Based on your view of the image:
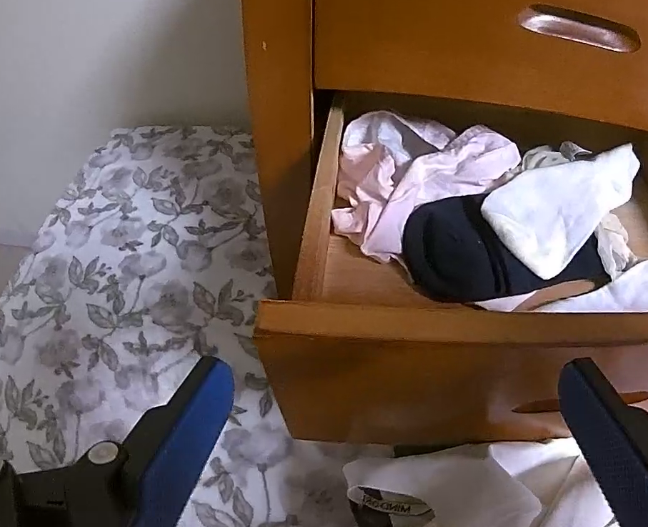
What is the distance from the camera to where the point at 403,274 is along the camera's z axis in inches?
12.38

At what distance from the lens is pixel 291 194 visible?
37.2 centimetres

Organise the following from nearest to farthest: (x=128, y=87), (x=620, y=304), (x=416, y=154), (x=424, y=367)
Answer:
(x=424, y=367), (x=620, y=304), (x=416, y=154), (x=128, y=87)

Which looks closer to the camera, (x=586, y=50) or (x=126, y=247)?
(x=586, y=50)

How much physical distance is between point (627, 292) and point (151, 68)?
0.78 metres

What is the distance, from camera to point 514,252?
29.3 centimetres

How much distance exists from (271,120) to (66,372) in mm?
385

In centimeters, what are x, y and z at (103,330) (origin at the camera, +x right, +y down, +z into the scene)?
(-27.4, 8.3, 48.9)

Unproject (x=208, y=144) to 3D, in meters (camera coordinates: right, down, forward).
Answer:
(-0.203, -0.201, 0.719)

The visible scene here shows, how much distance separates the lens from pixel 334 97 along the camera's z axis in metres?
0.35

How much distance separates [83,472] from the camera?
0.238 feet

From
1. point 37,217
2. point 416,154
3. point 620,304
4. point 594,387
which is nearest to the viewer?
point 594,387

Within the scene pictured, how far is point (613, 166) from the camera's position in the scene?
1.065ft

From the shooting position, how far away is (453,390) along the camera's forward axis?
8.17 inches

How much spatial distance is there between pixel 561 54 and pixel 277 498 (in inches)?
17.34

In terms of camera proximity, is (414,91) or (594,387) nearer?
(594,387)

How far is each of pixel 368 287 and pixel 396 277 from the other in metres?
0.02

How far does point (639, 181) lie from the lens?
0.39m

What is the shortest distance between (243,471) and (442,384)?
268mm

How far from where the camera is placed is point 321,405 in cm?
23.5

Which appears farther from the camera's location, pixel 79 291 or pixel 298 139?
pixel 79 291

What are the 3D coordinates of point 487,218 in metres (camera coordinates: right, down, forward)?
(0.117, -0.032, 0.299)

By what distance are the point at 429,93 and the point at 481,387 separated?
0.679 ft
